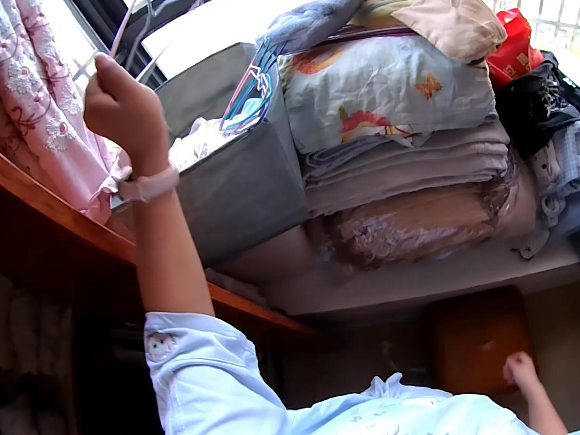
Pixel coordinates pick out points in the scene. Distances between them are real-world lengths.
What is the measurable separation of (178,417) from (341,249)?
1.957 ft

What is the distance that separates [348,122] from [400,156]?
0.532 feet

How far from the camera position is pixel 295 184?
1.699 ft

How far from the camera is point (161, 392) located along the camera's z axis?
233mm

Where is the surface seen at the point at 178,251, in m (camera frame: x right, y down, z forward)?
(-0.117, 0.032, 0.293)

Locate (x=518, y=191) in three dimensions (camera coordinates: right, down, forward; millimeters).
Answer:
(555, -81, 583)

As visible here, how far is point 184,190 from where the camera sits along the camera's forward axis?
16.73 inches

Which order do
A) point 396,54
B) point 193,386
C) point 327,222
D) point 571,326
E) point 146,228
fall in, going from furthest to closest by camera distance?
point 571,326
point 327,222
point 396,54
point 146,228
point 193,386

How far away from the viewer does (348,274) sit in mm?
801

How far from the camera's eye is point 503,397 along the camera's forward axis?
70.2cm

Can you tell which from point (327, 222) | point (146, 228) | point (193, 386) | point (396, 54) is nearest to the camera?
point (193, 386)

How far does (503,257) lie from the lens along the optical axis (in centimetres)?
72.1

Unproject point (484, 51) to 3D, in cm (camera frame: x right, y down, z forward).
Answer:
(32.8, -32.3, 40.3)

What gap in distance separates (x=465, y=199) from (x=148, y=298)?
2.178 ft

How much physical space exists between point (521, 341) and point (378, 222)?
0.748 m

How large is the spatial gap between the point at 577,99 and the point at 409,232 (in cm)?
68.8

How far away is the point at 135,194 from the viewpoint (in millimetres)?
241

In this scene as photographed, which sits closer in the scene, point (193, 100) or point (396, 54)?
point (396, 54)

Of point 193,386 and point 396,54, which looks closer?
point 193,386

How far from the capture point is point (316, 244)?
0.767 metres

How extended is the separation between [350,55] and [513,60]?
468 mm

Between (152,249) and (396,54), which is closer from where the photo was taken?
(152,249)

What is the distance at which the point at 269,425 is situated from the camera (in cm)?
23.2
